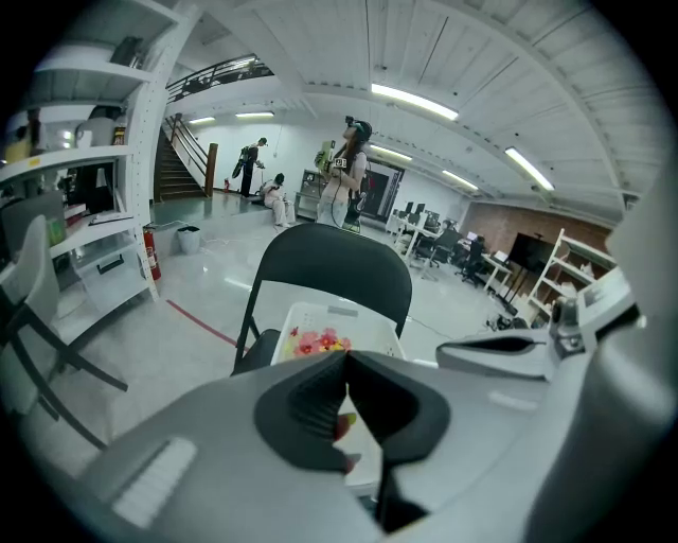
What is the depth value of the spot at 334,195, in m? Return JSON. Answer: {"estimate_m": 1.290}
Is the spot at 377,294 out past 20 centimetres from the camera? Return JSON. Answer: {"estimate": true}
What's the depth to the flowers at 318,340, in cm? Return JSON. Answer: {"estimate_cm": 32.6}
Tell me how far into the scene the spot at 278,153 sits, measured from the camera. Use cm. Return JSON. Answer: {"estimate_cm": 338.5}
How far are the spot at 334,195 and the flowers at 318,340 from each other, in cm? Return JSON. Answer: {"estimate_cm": 125.1}
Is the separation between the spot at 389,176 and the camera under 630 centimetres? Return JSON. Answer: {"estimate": true}
